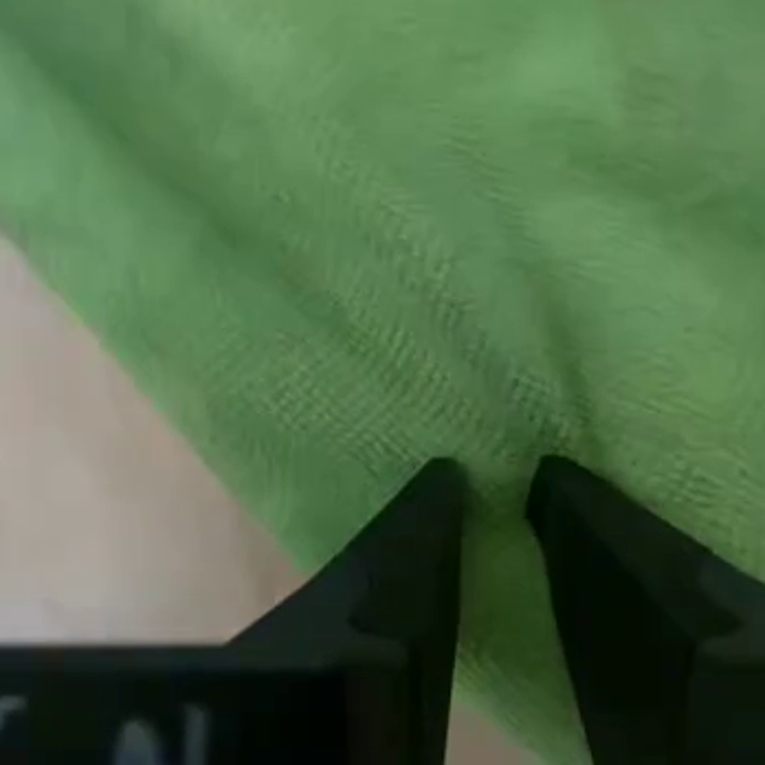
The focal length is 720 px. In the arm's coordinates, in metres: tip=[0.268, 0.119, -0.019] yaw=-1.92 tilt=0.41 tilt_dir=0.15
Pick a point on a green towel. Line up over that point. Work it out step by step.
Green towel: at (491, 462)
Spot straight below the gripper: (522, 493)
Offset right in the image ~ -0.005 m
Offset up in the image ~ 0.005 m
Image right, in the arm's axes = (cos(yaw), sin(yaw)) = (cos(-1.92), sin(-1.92)) = (-0.342, -0.940)
Image up, in the arm's axes = (-sin(yaw), cos(yaw)) = (0.940, -0.342)
Move = offset right * image right + offset up * image up = -0.005 * (-0.342, -0.940) + 0.005 * (0.940, -0.342) = (0.006, 0.003) m
New position = tip + move = (0.268, 0.119) + (0.006, 0.003) = (0.274, 0.122) m
Distance to move = sqrt(0.006**2 + 0.003**2) = 0.007 m
Lined up before the move (within 0.02 m)? 0.007 < 0.02, so yes
